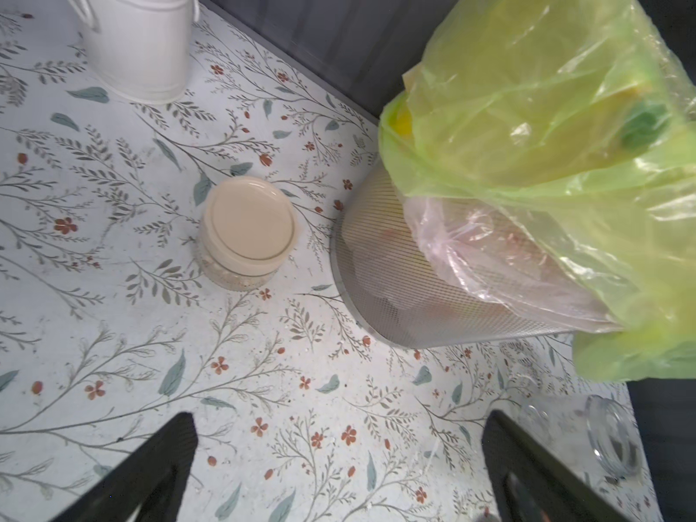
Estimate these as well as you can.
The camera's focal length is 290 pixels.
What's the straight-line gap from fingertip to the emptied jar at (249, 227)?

17.8 centimetres

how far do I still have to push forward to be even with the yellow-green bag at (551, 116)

7.5 centimetres

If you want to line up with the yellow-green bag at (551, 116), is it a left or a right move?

Right

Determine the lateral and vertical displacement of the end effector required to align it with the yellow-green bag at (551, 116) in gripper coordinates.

9.1 centimetres to the right and 8.3 centimetres up

